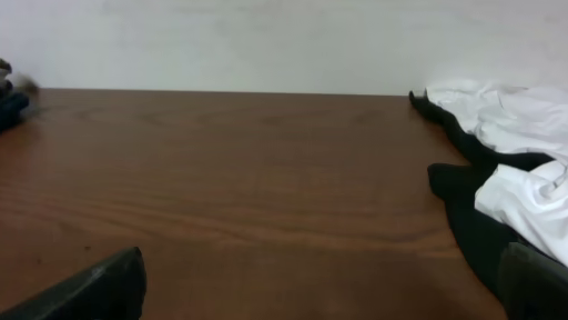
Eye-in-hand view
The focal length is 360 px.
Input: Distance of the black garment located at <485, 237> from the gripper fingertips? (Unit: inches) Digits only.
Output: 11.0
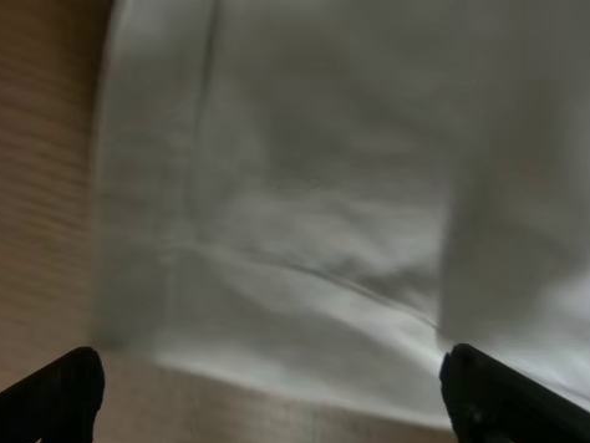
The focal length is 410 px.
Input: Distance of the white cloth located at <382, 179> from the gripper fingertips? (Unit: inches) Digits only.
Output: 2.1
